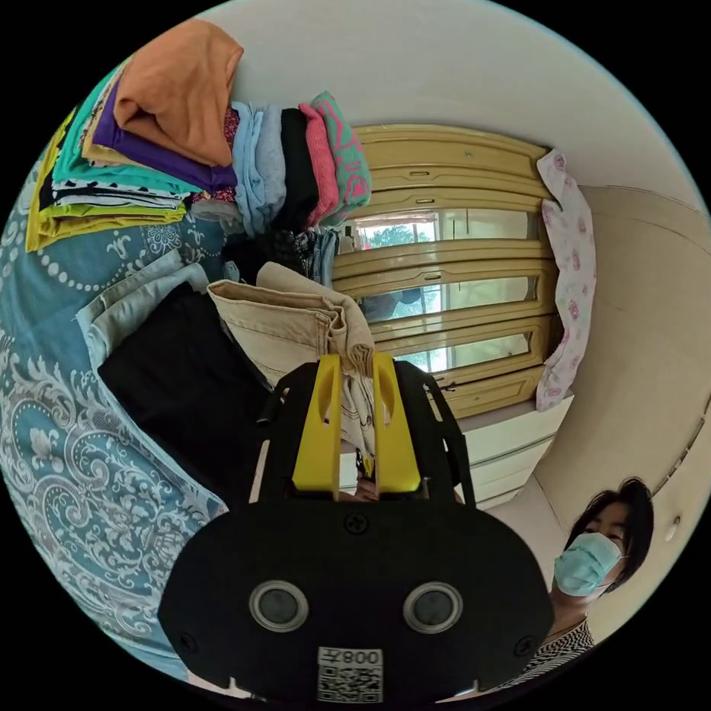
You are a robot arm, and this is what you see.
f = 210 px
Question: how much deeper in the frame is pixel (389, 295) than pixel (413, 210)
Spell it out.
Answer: thirty-four centimetres

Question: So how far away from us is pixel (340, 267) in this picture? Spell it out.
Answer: one hundred twenty-eight centimetres

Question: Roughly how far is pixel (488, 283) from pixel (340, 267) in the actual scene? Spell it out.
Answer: one hundred twelve centimetres

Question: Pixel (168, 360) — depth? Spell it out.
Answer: thirty-one centimetres

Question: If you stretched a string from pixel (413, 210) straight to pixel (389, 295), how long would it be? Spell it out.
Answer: fifty-eight centimetres

